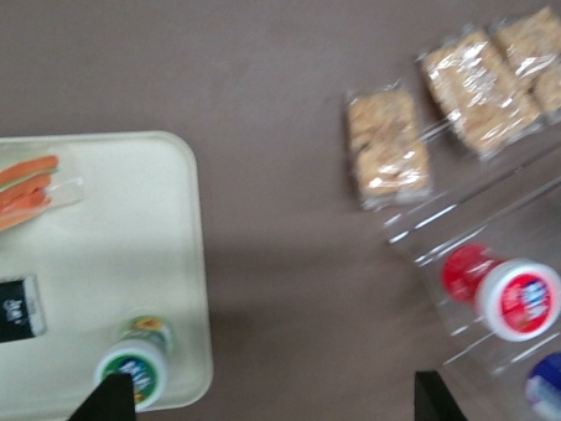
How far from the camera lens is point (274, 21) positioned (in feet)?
1.457

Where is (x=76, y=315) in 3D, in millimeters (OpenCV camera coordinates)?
(-192, 99, 459)

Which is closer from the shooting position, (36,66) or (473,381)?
(36,66)

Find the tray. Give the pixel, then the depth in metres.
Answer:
(93, 237), 0.451 metres

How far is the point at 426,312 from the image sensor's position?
496 millimetres

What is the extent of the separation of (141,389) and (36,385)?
143mm

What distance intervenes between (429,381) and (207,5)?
1.325ft

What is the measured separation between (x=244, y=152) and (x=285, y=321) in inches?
6.80

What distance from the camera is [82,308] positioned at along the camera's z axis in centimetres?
45.8

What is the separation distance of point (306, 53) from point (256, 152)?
0.343 ft

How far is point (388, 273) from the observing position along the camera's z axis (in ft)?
1.593

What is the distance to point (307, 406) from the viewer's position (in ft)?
1.627

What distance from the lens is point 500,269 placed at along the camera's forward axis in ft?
1.061

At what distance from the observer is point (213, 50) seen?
0.442 m

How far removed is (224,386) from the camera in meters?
0.484

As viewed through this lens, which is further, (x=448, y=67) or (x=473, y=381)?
(x=473, y=381)

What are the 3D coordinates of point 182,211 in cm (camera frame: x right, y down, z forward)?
(-9.1, 0.1, 45.6)
